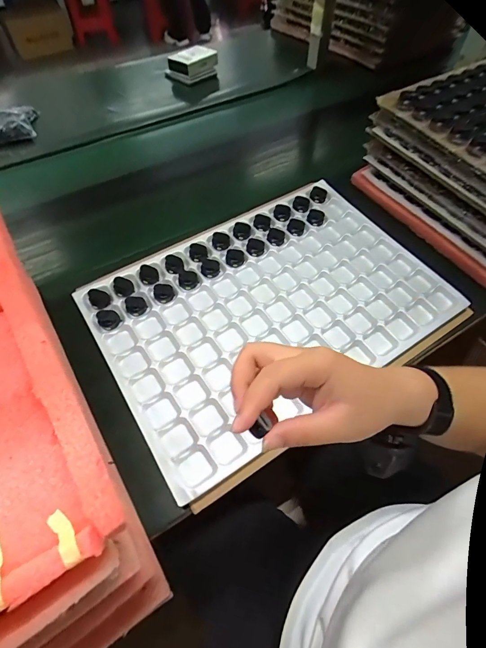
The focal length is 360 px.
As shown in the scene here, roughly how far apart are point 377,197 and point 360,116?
0.937 feet

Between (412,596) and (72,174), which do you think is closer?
(412,596)

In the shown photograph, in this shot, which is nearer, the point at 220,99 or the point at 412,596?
the point at 412,596

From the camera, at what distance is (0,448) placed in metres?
0.27

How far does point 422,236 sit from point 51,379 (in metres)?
0.62

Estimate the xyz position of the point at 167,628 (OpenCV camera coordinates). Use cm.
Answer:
(-9.6, 38.5, 45.6)

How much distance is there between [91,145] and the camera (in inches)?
35.55

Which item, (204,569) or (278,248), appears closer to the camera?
(204,569)

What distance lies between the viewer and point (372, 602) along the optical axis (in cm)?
27.8

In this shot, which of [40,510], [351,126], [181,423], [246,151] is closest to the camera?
[40,510]

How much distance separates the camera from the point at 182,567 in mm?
493

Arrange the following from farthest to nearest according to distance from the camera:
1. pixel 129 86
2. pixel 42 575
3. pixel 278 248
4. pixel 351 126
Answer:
pixel 129 86 → pixel 351 126 → pixel 278 248 → pixel 42 575

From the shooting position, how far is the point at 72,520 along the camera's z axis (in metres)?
0.24

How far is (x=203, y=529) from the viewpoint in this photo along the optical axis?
52.7cm

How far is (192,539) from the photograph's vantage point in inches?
20.27

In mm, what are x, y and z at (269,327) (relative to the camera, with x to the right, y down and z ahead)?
(40, 5, 540)

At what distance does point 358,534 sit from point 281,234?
18.04 inches

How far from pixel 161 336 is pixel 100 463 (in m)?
0.29

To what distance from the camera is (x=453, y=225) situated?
57.8 cm

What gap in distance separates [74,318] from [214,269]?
24.1 cm

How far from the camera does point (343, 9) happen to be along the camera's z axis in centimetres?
95.4

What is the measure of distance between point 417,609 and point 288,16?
4.825 ft

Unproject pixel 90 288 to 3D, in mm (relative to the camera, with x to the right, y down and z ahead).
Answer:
(-239, -56, 562)
